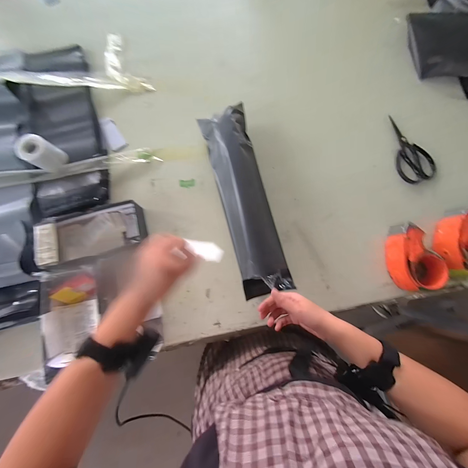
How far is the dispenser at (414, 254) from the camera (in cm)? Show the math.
Edge pixels: (410, 222), (410, 292)
Physical size: about 16.9 cm
Size in pixels = 292 - 222 = 70 px
Focal length: about 200 px
Depth = focal length * physical size / size in pixels = 200 * 16.9 / 70 = 48.3 cm
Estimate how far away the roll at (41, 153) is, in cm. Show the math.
Edge pixels: (16, 140), (65, 165)
Physical size: about 13.3 cm
Size in pixels = sqrt((65 - 16)^2 + (165 - 140)^2) = 55 px
Depth = focal length * physical size / size in pixels = 200 * 13.3 / 55 = 48.4 cm
